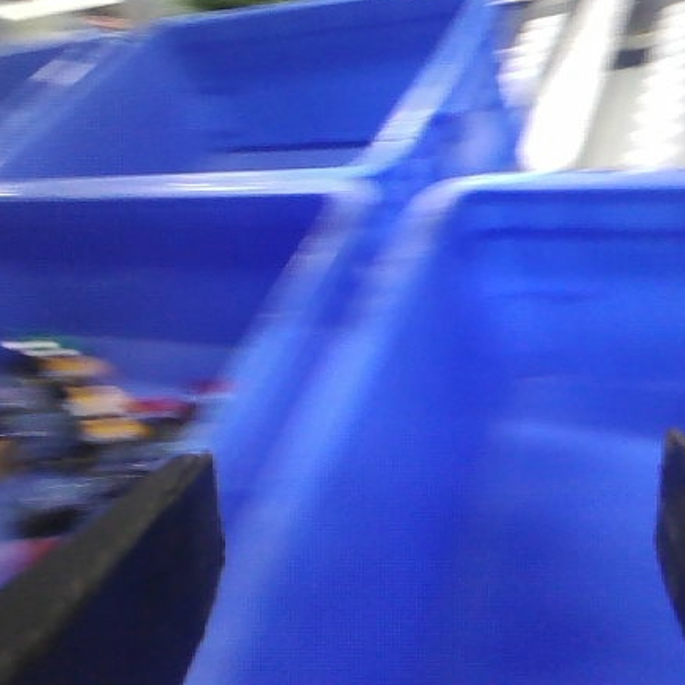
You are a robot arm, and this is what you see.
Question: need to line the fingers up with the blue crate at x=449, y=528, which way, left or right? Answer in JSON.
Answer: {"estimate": "right"}

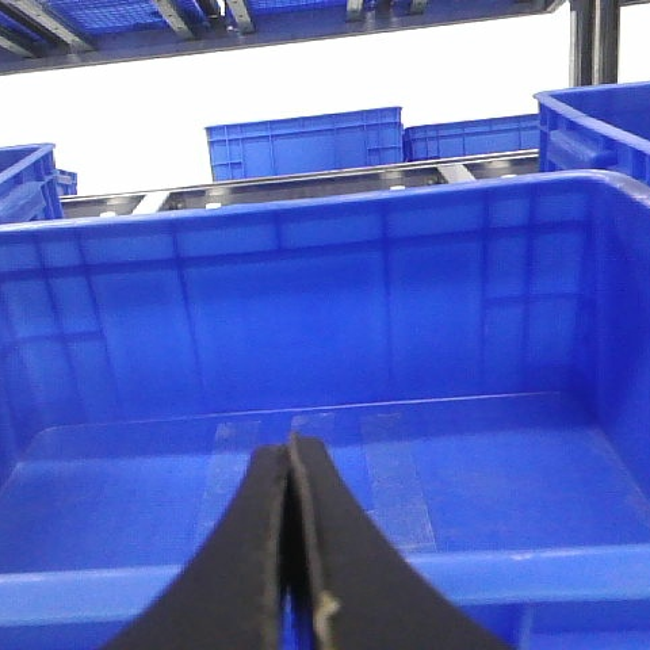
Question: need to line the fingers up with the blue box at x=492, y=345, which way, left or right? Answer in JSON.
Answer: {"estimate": "right"}

